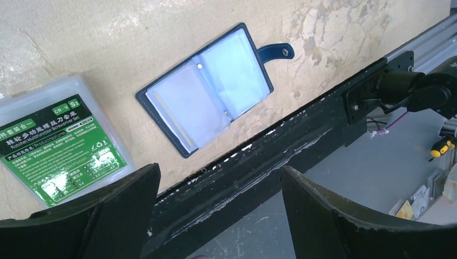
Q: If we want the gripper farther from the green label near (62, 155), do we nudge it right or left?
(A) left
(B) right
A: B
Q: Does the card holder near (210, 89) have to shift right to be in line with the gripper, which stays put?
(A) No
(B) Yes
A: B
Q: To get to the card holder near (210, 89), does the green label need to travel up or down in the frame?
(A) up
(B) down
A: A
